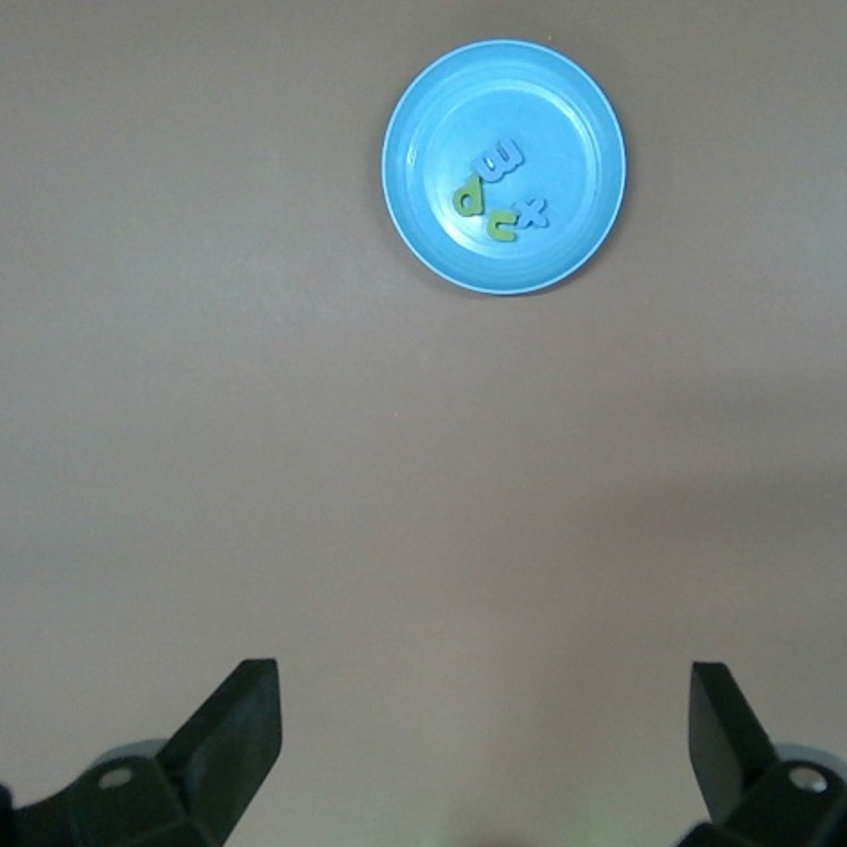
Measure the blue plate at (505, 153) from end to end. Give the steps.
True size ≈ 20.0 cm
Edges: (504, 40), (504, 293)
Size in pixels = 293 − 40 = 253 px
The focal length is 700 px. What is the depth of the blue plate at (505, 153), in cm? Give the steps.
Depth = focal length × true size ÷ size in pixels = 700 × 20.0 ÷ 253 = 55.3 cm
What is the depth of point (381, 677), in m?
0.669
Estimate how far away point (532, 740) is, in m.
0.679
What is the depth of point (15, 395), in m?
0.626
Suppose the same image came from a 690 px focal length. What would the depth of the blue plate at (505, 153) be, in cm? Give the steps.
Depth = focal length × true size ÷ size in pixels = 690 × 20.0 ÷ 253 = 54.5 cm
